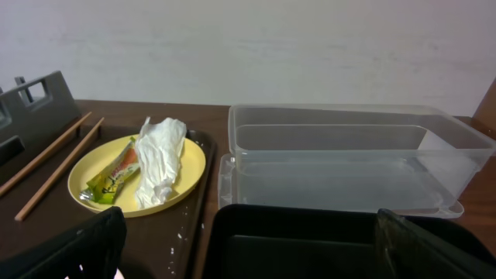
### How far to the side of the end effector does the chopstick at column 85, row 142 lie? (Unit: centimetres)
Left: 27.8 cm.

### How far to the left or right of where the gripper is pointing is the white napkin at column 160, row 139? (Unit: centimetres)
Left: 13.9 cm.

### Tell me the along-axis distance from the gripper's tips to the white napkin at column 160, row 139. (Unit: centimetres)
Approximately 29.4 cm.

### i need the depth for the chopstick at column 85, row 142
(Unit: centimetres)
Approximately 43.0 cm.

